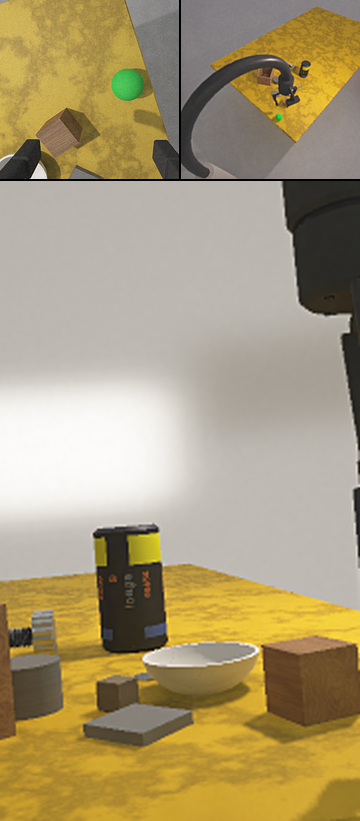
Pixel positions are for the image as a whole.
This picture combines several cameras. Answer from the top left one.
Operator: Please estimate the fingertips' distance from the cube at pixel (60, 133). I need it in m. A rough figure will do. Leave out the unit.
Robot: 0.11
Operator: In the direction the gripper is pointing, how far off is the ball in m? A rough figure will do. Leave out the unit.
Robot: 0.09
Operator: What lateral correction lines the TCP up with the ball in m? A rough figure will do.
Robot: 0.04 to the right
